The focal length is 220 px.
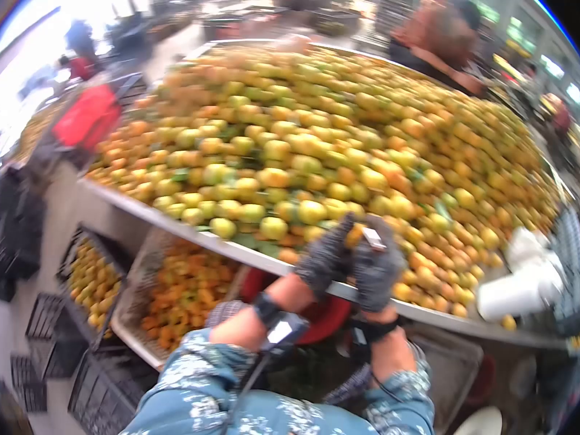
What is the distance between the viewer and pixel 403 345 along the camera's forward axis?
0.912 feet

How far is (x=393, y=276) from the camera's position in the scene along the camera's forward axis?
0.28 metres

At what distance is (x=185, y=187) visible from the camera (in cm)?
49.3

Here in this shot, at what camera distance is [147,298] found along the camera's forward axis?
0.68m

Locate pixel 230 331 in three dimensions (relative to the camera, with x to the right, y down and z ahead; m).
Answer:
(-0.084, 0.163, 0.282)

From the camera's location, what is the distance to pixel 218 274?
0.67m

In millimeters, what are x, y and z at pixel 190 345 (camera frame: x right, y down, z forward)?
(-151, 192, 274)

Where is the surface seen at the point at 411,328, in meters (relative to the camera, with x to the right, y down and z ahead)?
(0.346, 0.306, 0.502)

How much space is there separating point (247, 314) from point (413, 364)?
11.26 inches

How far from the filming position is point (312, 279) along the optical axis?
0.29 m

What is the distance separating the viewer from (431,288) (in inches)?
15.73

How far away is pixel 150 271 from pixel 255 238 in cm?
45.9

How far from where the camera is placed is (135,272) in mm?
584

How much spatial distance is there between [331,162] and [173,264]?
1.925ft

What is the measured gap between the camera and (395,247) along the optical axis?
287 mm

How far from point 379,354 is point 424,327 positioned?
1.059 feet

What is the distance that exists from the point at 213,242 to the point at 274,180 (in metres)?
0.18
